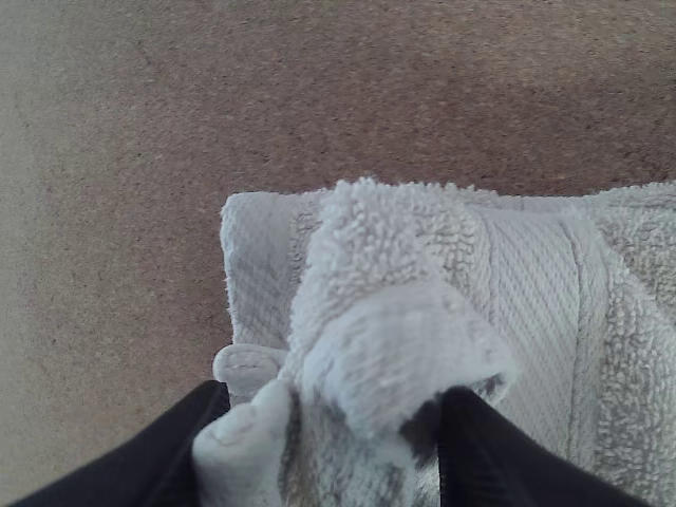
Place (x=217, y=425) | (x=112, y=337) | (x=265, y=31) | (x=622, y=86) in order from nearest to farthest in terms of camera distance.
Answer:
(x=217, y=425), (x=622, y=86), (x=265, y=31), (x=112, y=337)

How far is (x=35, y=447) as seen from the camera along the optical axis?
0.215m

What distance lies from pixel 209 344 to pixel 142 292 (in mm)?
33

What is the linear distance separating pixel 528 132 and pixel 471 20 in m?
0.036

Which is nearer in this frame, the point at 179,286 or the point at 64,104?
the point at 179,286

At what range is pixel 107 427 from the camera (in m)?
0.196

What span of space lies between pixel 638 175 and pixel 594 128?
17 millimetres

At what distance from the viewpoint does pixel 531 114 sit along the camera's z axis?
0.140 m

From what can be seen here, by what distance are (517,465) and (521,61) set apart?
11.4 centimetres

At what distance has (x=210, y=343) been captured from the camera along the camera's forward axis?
0.580 ft

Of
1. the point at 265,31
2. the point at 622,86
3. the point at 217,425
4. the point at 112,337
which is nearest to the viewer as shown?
the point at 217,425

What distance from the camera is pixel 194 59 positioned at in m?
0.180

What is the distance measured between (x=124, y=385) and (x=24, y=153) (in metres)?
0.115

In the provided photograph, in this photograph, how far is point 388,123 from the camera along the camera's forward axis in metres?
0.155

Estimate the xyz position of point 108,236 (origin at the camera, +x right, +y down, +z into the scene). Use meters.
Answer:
(-0.085, -0.011, 0.193)

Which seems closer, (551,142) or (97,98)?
(551,142)

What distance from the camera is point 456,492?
8.3cm

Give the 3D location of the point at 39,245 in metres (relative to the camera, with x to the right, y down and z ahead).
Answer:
(-0.127, -0.009, 0.210)

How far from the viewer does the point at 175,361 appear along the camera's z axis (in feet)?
0.597

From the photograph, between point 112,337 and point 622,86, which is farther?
point 112,337

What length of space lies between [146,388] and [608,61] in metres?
0.179

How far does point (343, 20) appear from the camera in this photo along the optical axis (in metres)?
0.159

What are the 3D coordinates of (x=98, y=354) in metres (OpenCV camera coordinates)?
(-0.092, 0.033, 0.196)
